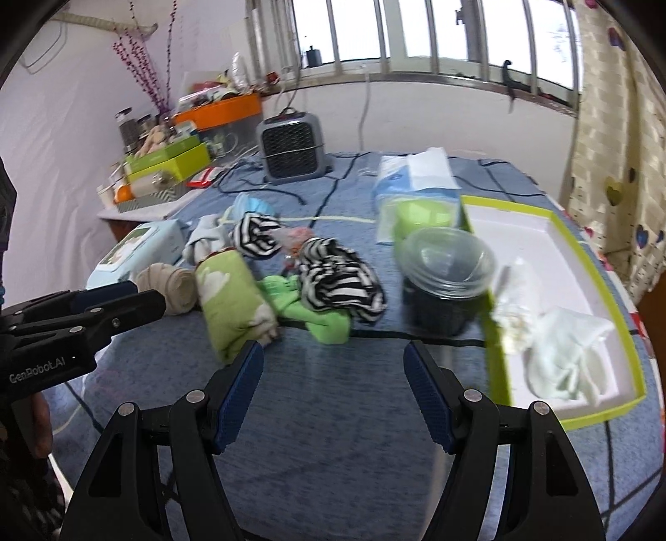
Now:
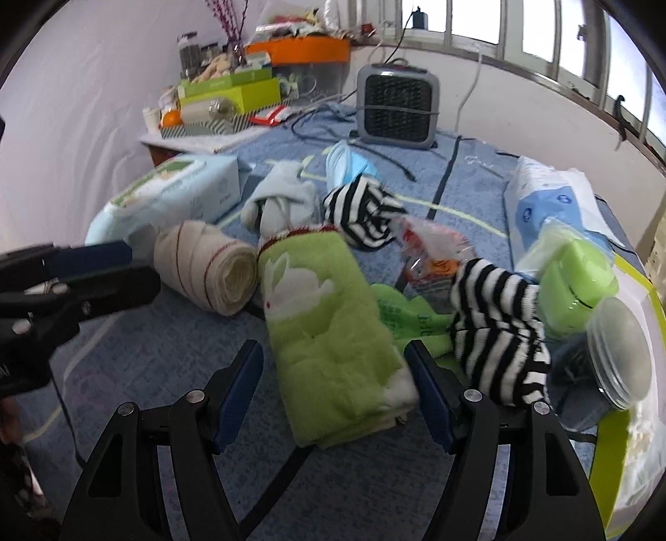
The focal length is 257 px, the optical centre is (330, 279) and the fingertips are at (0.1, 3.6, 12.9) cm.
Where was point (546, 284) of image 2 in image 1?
[395, 242]
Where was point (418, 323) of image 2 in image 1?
[286, 288]
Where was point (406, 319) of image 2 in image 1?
[279, 288]
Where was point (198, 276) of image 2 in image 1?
[163, 292]
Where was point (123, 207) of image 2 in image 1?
[110, 264]
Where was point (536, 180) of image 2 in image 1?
[385, 171]
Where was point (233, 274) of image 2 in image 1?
[182, 287]
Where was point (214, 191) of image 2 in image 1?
[167, 245]
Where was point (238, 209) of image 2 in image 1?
[182, 252]
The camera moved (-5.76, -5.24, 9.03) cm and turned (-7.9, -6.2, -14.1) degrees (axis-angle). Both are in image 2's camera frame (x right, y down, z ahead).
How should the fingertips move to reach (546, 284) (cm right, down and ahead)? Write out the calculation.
In image 1: (395, 242)
Lens distortion: too large to triangulate
Estimated depth: about 13.6 cm
Right of the camera: about 15.5 cm
Down from the camera: about 0.4 cm
From the fingertips = (right, down, depth) - fingertips = (15.5, 0.4, 13.6) - (0.1, 3.6, 12.9) = (15.4, -3.2, 0.7) cm
Would the fingertips close on that exact spot? no
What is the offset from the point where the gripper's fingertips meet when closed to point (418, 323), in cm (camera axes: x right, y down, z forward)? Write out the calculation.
In image 1: (286, 288)
Lens distortion: small
With the camera's turn undone = (286, 288) rotated by (7.9, 6.2, 14.1) degrees = (317, 245)
Parallax in x = 317 - 418 = -101 px
Pixels from centre = 317 - 330 = -13 px
Depth = (focal length * move right - pixels from centre * move ahead) / parallax = (257 * (-5.76) - (-13) * 9.03) / (-101) = (-1480.32 - (-117.39)) / (-101) = -1362.93 / (-101) = 13.5 cm
Right of the camera: about 4.9 cm
Down from the camera: about 2.5 cm
From the fingertips = (right, down, depth) - fingertips = (4.9, 2.5, 13.5) - (0.1, 3.6, 12.9) = (4.8, -1.1, 0.6) cm
Would the fingertips close on that exact spot? maybe
